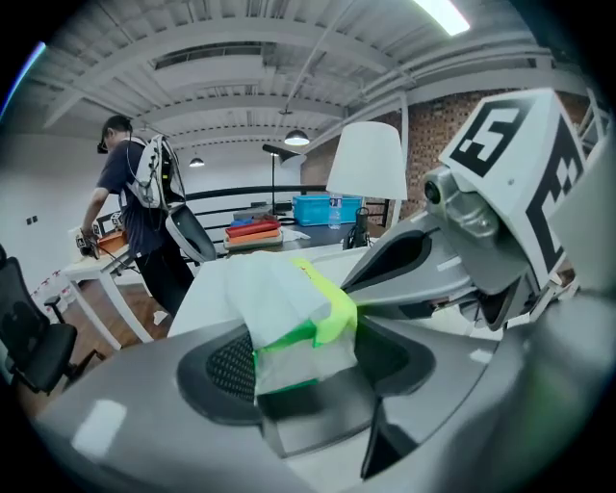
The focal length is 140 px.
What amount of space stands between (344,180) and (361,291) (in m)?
0.278

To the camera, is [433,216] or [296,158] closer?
[433,216]

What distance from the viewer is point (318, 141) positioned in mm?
4130

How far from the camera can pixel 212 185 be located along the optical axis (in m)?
4.438

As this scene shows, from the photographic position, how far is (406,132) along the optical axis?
1541 millimetres

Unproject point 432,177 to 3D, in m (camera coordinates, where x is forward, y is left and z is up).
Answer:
(0.070, -0.079, 0.044)

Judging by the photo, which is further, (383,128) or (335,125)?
(335,125)

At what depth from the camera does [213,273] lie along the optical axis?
1.179ft

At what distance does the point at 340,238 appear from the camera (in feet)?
2.069

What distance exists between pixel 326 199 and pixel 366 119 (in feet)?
9.855

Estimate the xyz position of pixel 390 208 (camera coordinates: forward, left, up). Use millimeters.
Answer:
(2224, -1402, 640)

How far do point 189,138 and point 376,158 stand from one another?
5.922m

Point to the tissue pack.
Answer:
(287,314)

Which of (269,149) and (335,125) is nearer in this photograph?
(269,149)

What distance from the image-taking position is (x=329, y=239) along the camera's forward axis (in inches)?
24.27

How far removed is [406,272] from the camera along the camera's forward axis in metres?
0.087

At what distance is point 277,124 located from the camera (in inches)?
146.12

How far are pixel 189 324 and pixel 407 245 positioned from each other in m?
0.351
